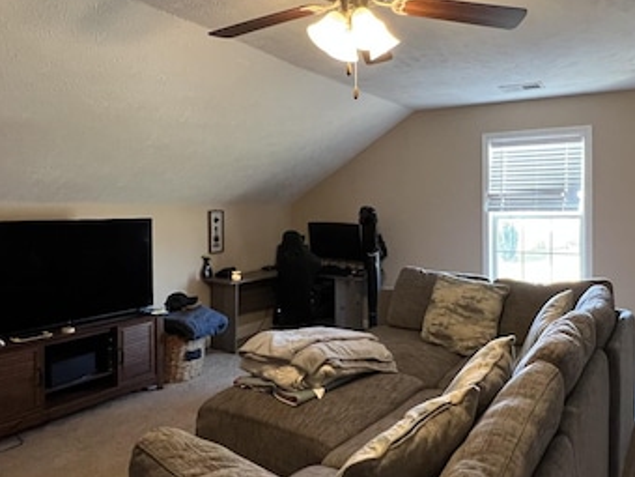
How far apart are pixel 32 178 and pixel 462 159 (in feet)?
11.4

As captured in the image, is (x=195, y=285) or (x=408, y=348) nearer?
(x=408, y=348)

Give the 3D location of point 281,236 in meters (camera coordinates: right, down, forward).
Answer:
(-0.37, -0.04, 6.29)

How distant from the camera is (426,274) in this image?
3.84 metres

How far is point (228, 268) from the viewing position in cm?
555

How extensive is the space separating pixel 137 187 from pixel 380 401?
2.85 metres

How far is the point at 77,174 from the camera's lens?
13.0 ft

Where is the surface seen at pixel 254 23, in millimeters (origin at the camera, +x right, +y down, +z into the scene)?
(-236, -864, 2154)

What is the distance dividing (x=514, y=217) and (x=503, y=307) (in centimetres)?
163

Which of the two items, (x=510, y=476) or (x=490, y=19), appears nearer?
(x=510, y=476)

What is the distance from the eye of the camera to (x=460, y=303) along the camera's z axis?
11.2 feet

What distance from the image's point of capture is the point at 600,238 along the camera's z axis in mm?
4304

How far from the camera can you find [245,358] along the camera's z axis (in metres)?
2.79

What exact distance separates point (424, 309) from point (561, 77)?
6.58 feet

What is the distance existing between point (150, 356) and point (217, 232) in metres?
1.52

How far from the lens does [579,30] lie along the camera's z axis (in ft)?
9.02

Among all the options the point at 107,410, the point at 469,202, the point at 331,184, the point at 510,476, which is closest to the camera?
the point at 510,476

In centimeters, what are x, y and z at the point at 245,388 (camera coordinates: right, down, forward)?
(-32, 71, 270)

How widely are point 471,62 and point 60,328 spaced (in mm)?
3286

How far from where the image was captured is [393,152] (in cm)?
545

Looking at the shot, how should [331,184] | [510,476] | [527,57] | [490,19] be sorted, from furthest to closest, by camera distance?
1. [331,184]
2. [527,57]
3. [490,19]
4. [510,476]

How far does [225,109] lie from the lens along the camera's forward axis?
12.9 ft

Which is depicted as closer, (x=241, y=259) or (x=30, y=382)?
(x=30, y=382)
